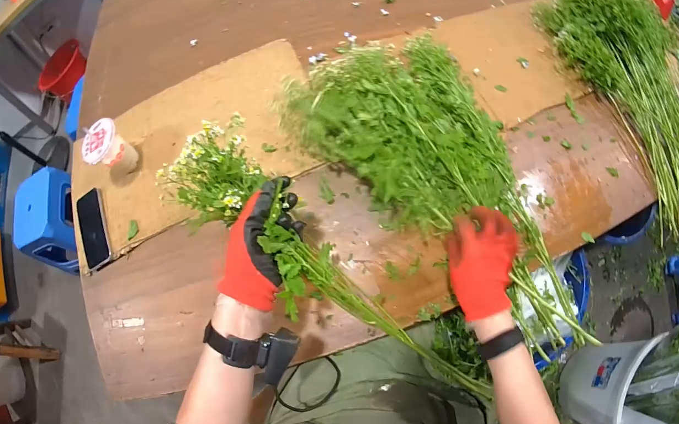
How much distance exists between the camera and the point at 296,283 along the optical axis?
39.1cm

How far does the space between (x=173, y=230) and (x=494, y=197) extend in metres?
0.571

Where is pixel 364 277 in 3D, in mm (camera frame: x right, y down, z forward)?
(39, 104, 530)

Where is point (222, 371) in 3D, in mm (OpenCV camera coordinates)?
(-136, 177, 334)

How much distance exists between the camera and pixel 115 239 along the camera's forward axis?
1.803ft

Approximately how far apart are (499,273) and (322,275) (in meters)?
0.236

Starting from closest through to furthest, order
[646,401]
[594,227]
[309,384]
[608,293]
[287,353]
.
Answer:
[287,353] → [309,384] → [594,227] → [646,401] → [608,293]

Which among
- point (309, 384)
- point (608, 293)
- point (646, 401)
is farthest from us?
point (608, 293)

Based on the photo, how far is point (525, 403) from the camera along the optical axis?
315mm

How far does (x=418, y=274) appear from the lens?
1.726 ft

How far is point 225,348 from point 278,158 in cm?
34.2

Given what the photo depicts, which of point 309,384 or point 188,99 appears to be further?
point 188,99

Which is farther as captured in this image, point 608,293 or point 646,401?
point 608,293

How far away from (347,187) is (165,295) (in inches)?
15.02

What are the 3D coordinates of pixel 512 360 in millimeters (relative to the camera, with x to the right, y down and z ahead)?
(211, 190, 356)

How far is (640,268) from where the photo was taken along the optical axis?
1.167 m

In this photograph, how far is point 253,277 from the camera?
0.348m

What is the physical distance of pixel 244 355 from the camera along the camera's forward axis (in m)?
0.341

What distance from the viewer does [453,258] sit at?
44.5 cm

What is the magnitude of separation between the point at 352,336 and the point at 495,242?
26.8 centimetres

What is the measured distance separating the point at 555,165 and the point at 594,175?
99 millimetres

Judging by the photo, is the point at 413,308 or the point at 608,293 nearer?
the point at 413,308

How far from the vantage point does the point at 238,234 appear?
1.205ft
